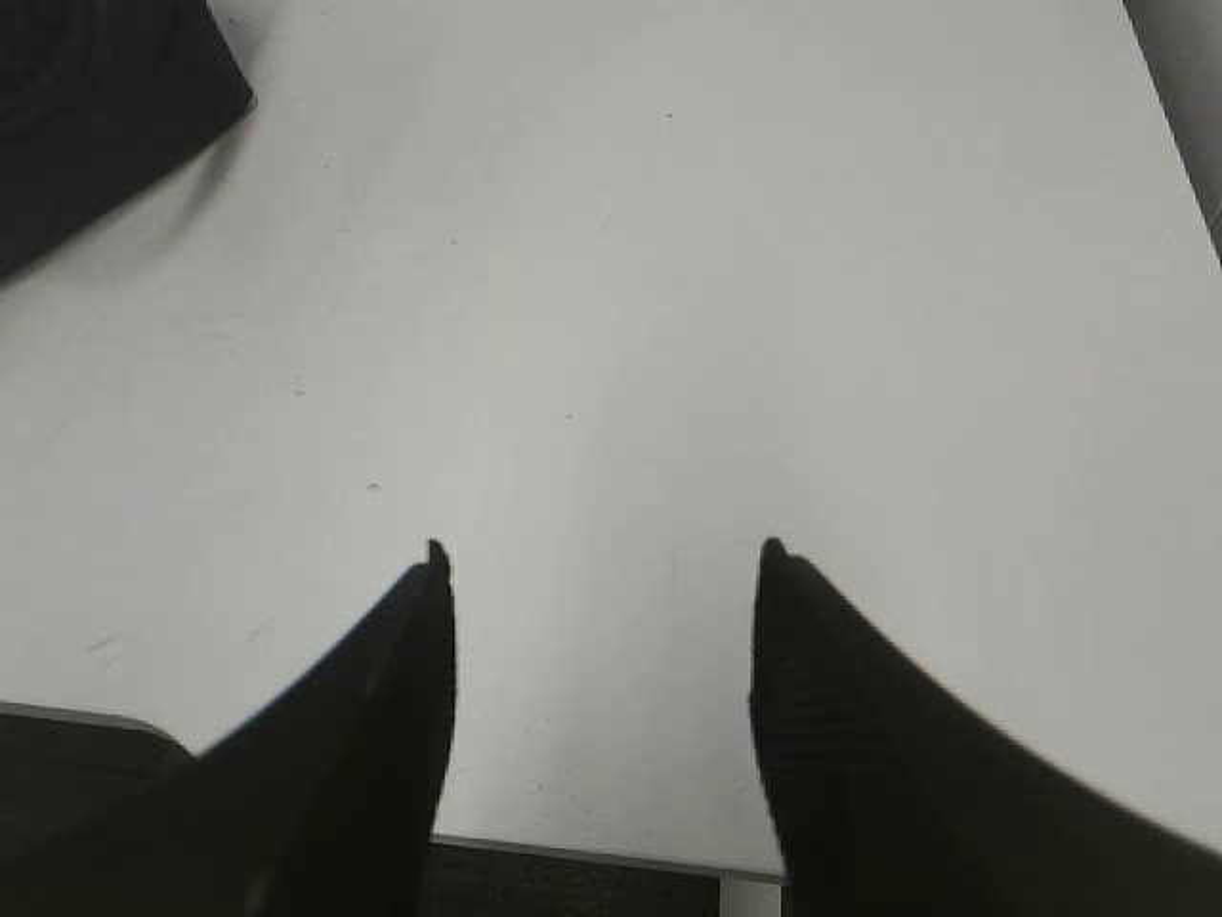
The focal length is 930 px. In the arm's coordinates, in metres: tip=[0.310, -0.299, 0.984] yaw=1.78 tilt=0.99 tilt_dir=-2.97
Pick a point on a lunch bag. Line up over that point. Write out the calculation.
Lunch bag: at (98, 98)
Spot straight below the gripper: (551, 863)
Offset right in the picture: about -0.201 m
Offset up in the picture: about 0.293 m
Picture right, in the arm's axes = (cos(yaw), sin(yaw)) = (cos(1.78), sin(1.78)) = (-0.208, 0.978)
Picture up, in the arm's axes = (-sin(yaw), cos(yaw)) = (-0.978, -0.208)
Move = offset right * picture right + offset up * picture up = -0.201 * (-0.208, 0.978) + 0.293 * (-0.978, -0.208) = (-0.245, -0.258) m
Target = tip + move = (0.310, -0.299) + (-0.245, -0.258) = (0.065, -0.557) m
Distance to move = sqrt((-0.245)^2 + (-0.258)^2) = 0.356 m
Lined up to begin with (within 0.02 m)? 0.356 >= 0.02, so no
